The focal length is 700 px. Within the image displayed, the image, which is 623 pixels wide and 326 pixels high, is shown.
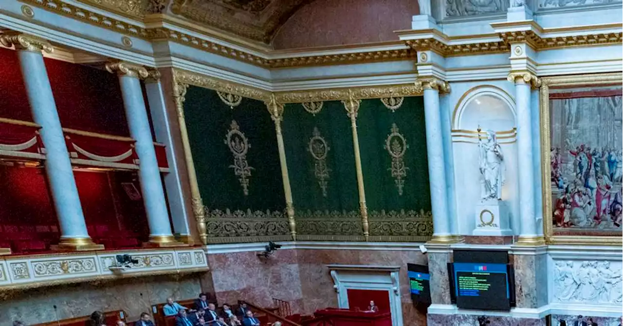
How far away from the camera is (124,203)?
583 inches

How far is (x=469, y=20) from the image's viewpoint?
16.1 m

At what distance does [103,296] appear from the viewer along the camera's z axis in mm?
12398

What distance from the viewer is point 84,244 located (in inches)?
481

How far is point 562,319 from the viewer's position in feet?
51.3

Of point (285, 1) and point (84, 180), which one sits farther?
point (285, 1)

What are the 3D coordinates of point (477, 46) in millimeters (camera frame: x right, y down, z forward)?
(3789, -2665, 15938)

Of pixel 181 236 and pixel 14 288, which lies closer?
pixel 14 288

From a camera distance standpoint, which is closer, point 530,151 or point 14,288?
point 14,288

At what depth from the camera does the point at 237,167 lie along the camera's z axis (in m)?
16.0

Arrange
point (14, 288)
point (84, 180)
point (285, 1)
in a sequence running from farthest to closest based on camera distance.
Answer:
point (285, 1)
point (84, 180)
point (14, 288)

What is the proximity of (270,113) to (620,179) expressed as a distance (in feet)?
27.3

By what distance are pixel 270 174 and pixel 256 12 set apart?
3961 millimetres

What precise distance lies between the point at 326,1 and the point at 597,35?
6.36 meters

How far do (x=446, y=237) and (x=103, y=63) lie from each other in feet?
27.9

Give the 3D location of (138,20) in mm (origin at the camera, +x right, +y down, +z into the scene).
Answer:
(-3460, -2855, 13977)

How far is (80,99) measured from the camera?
1389 cm

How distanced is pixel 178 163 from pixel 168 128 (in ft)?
2.54

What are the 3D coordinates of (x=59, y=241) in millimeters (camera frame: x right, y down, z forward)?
(-4517, 1407, 12477)

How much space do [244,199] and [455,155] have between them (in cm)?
513

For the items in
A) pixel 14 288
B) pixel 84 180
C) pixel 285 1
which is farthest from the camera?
pixel 285 1

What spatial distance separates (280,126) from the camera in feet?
58.1

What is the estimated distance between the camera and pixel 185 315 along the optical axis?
42.4 feet
